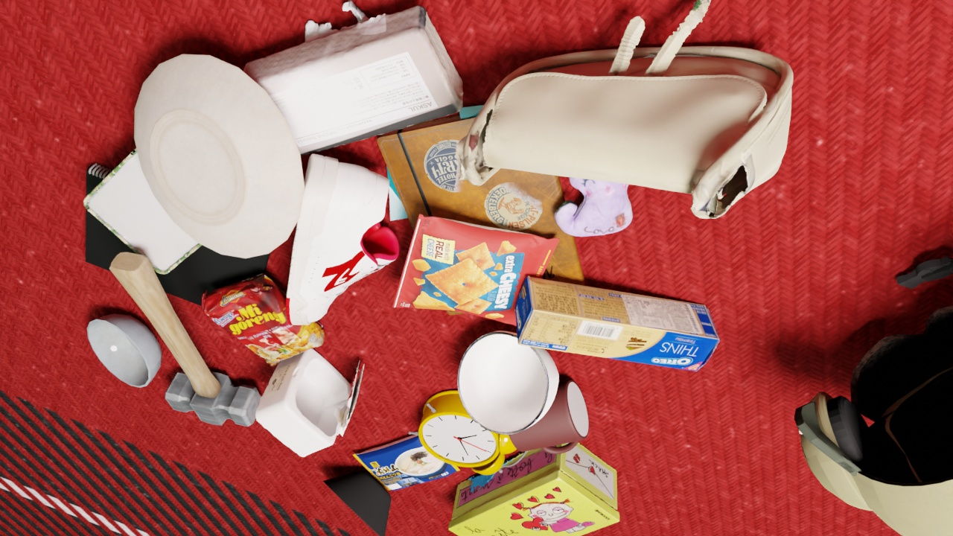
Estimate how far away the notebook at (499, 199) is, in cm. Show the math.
Opposite edges: (378, 139), (583, 281)
Actual span ≈ 25.6 cm
Span in pixels = √((583 − 378)² + (281 − 139)²) = 249 px
Focal length ≈ 680 px
Distance from the camera = focal length × actual span / span in pixels = 680 × 25.6 / 249 = 69.9 cm
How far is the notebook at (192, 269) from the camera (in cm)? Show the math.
Opposite edges: (87, 173), (265, 272)
Actual span ≈ 23.7 cm
Span in pixels = √((265 − 87)² + (272 − 173)²) = 204 px
Distance from the camera = focal length × actual span / span in pixels = 680 × 23.7 / 204 = 79.0 cm
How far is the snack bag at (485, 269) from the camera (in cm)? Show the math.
Opposite edges: (407, 253), (542, 276)
Actual span ≈ 14.2 cm
Span in pixels = √((542 − 407)² + (276 − 253)²) = 137 px
Distance from the camera = focal length × actual span / span in pixels = 680 × 14.2 / 137 = 70.5 cm
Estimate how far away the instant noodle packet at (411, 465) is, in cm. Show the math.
Opposite edges: (353, 455), (457, 470)
Actual span ≈ 15.1 cm
Span in pixels = √((457 − 353)² + (470 − 455)²) = 105 px
Distance from the camera = focal length × actual span / span in pixels = 680 × 15.1 / 105 = 97.8 cm
